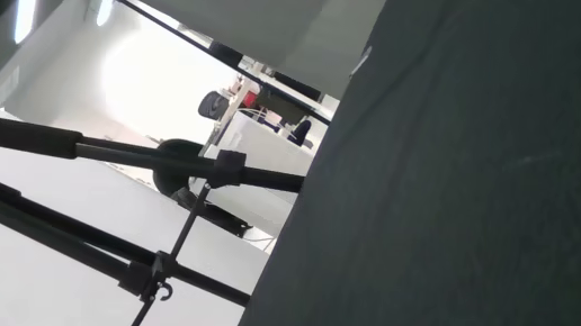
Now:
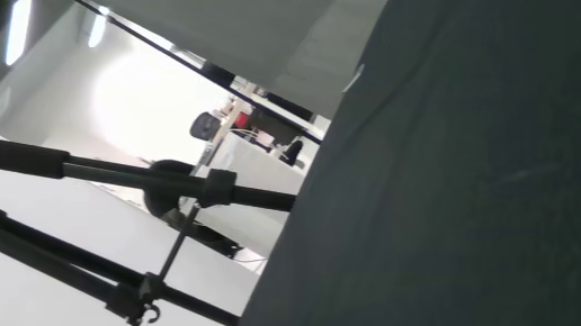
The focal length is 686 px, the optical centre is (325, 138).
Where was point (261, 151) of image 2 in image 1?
[270, 130]
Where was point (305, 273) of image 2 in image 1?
[315, 253]
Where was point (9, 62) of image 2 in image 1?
[17, 40]
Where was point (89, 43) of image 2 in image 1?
[97, 21]
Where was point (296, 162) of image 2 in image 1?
[305, 142]
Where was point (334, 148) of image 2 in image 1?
[343, 131]
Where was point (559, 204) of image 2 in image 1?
[561, 190]
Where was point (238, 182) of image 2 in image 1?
[247, 163]
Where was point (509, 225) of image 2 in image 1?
[514, 210]
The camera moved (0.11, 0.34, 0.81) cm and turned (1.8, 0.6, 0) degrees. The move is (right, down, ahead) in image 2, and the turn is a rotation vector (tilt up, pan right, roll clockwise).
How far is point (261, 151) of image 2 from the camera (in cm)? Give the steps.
Match in image 1: (270, 130)
Lens distortion: small
Without the rotation = (270, 130) rotated by (-1.8, -0.6, 0) degrees = (263, 152)
Shift in x = 263 − 261 = 2 px, too small to triangulate
Depth by eye ≈ 275.1 cm
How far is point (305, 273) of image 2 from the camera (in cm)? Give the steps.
Match in image 1: (315, 253)
Lens distortion: small
Without the rotation = (315, 253) rotated by (-1.8, -0.6, 0) degrees = (308, 275)
Shift in x = 308 − 305 = 3 px, too small to triangulate
Depth by eye ≈ 48.4 cm
